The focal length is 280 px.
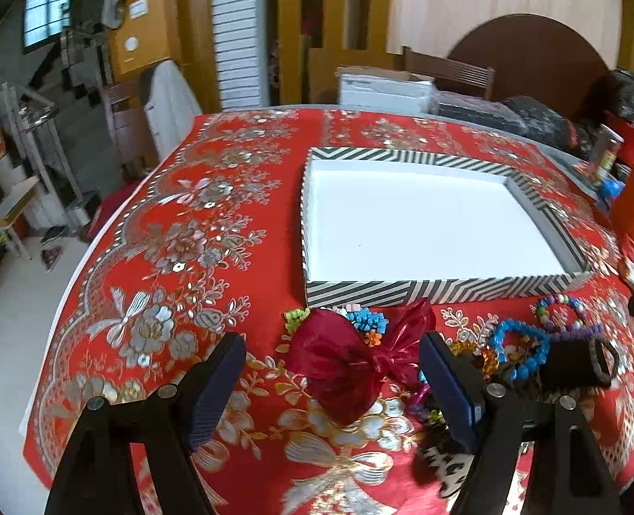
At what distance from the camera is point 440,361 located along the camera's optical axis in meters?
0.084

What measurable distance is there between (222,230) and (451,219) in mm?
266

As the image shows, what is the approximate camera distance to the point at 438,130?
0.517 metres

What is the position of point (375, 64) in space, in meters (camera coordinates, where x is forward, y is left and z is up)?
(0.846, -0.210, 0.738)

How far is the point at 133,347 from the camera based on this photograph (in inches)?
7.60

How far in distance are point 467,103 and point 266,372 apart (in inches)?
34.12

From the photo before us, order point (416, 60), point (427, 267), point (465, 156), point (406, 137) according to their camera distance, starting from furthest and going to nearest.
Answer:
point (416, 60)
point (406, 137)
point (465, 156)
point (427, 267)

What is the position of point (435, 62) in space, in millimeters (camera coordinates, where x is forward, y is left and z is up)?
(753, -424, 724)

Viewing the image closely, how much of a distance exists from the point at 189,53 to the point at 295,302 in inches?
45.44

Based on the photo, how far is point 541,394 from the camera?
0.133m

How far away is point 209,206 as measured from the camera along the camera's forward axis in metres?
0.324

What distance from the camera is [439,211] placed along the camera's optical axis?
12.16 inches

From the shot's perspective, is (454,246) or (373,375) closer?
(373,375)

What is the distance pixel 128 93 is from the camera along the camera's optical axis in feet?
2.656

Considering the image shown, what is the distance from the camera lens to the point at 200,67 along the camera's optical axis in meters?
0.870

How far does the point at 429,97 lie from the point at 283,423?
80.1 centimetres

